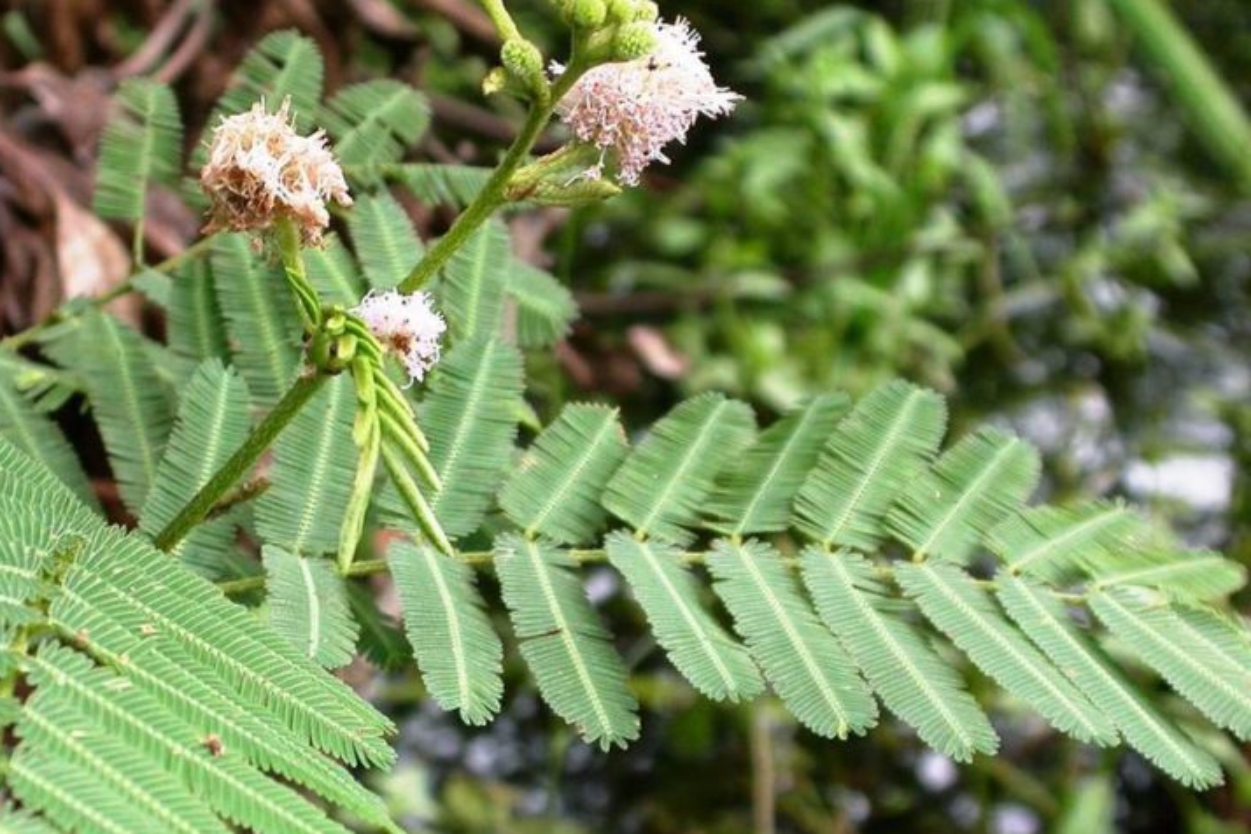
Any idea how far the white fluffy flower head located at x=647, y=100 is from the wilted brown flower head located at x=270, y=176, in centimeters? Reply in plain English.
The distance is about 4.2 centimeters.
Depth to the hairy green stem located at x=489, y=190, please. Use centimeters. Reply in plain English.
Estimated at 27.7 centimeters.
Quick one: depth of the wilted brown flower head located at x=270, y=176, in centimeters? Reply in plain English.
That's 28.0 centimeters.
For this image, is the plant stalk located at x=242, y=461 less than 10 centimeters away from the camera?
Nope.
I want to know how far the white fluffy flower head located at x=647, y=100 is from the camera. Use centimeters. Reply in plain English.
The white fluffy flower head located at x=647, y=100 sits about 28.5 centimeters away.
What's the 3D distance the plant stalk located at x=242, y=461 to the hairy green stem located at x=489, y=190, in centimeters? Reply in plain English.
3.9 centimeters or so.
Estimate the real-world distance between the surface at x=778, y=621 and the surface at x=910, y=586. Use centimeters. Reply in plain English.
approx 1.9 centimeters
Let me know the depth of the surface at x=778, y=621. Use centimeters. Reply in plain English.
Looks like 29.4 centimeters.
